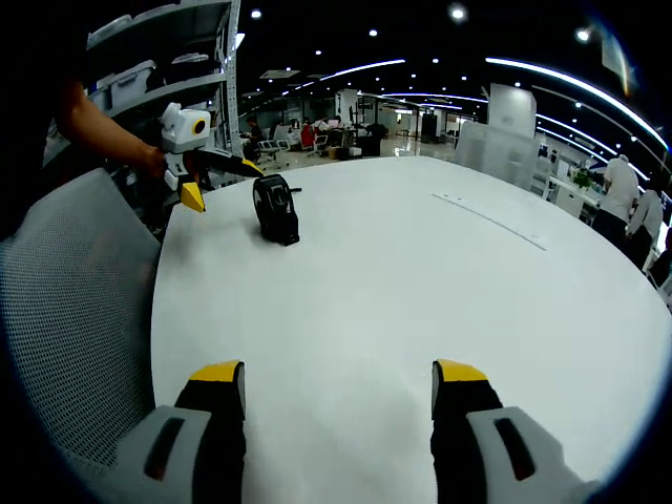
When the spot at column 396, row 401 and the spot at column 260, row 135 are compared by camera distance, the farther is the spot at column 260, row 135.
Looking at the spot at column 466, row 240 and the spot at column 354, row 89, the one further back is the spot at column 354, row 89.
The Euclidean distance from the spot at column 354, row 89 to the spot at column 260, row 135 measures 3.131 metres.
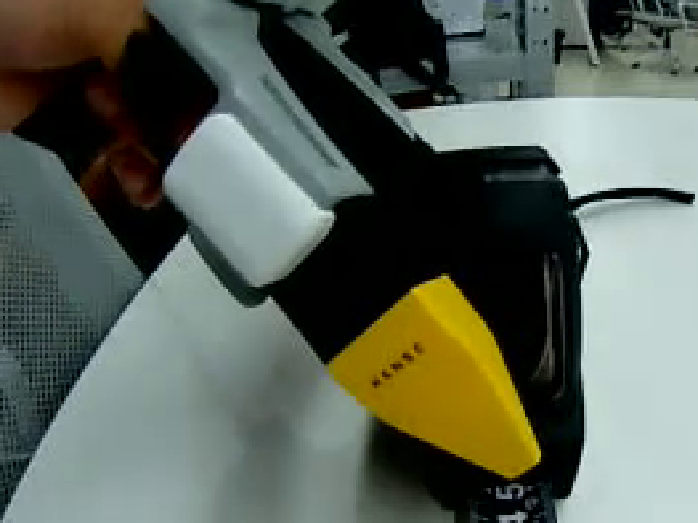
When the spot at column 678, row 420 and the spot at column 346, row 171 are compared by camera distance, the farther is the spot at column 678, row 420.
Looking at the spot at column 200, row 521 and the spot at column 104, row 452, the one further back is the spot at column 104, row 452.
The Euclidean distance from the spot at column 104, row 452 to the spot at column 200, row 521 measures 0.067 metres.
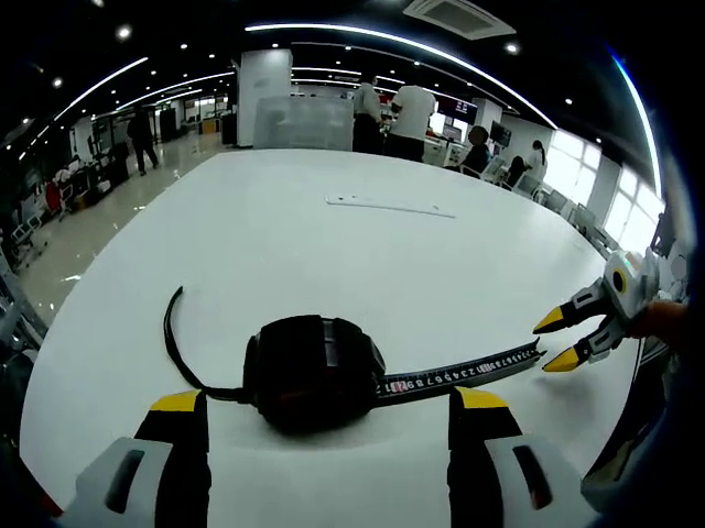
When the spot at column 187, row 145 and the spot at column 375, row 222 are compared by camera distance, the farther is the spot at column 187, row 145.
Looking at the spot at column 519, row 300 and the spot at column 470, row 243, the one further back is the spot at column 470, row 243.
The Euclidean distance from the spot at column 375, row 222 to the spot at column 303, row 160 measures 0.460 metres.
